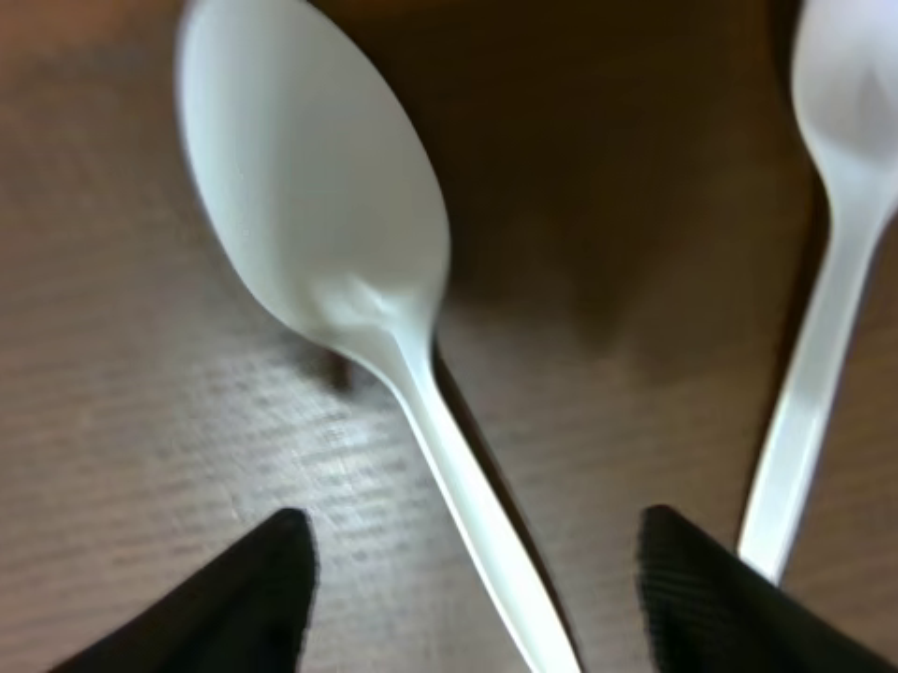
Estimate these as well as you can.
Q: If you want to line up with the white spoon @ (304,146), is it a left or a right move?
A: Left
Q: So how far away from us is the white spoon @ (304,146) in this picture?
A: 4 in
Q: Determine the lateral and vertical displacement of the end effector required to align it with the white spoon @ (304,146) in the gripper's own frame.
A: Left by 1 in, then up by 2 in
